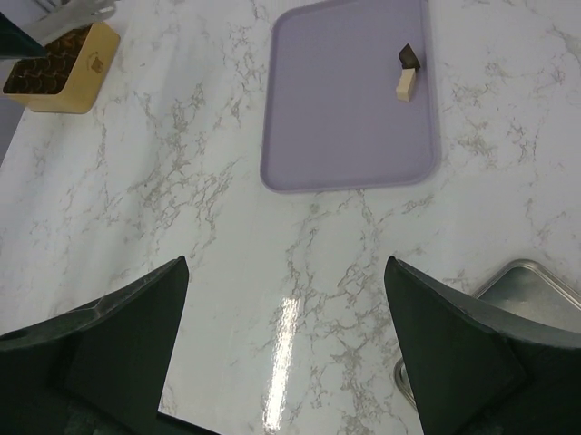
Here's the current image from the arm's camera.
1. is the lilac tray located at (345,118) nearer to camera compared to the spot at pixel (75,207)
yes
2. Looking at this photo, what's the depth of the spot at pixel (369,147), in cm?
44.7 cm
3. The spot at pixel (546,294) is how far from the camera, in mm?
338 mm
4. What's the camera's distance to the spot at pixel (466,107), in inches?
16.7 in
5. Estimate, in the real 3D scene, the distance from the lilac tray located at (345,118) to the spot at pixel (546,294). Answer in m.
0.300 m
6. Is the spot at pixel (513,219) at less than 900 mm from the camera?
yes
